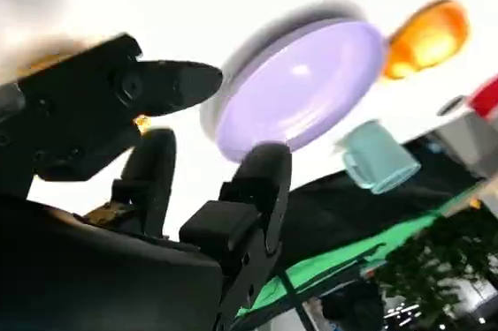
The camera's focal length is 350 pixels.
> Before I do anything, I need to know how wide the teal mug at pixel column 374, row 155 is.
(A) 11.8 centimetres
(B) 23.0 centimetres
(A) 11.8 centimetres
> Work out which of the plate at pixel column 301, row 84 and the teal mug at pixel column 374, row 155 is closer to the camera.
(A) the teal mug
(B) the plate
(B) the plate
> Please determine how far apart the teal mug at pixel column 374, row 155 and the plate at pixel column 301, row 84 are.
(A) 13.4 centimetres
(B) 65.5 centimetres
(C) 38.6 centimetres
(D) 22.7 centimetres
(D) 22.7 centimetres
